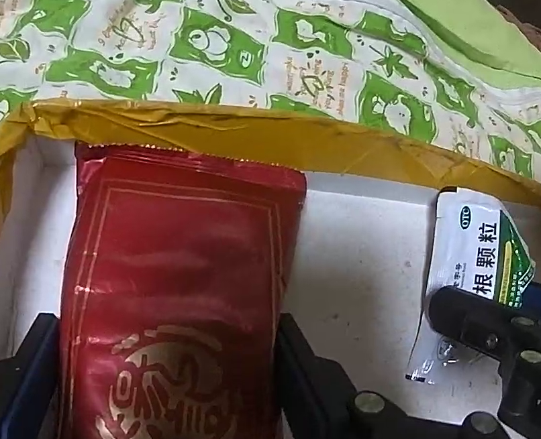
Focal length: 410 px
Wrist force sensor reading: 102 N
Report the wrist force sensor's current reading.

The wrist force sensor reads 102 N.

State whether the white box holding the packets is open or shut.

Open

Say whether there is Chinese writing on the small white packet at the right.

Yes, there is.

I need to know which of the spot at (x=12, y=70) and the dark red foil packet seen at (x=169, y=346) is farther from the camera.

the spot at (x=12, y=70)

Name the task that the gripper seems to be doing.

Picking or placing packets in a box

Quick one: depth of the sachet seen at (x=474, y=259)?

0.162 metres

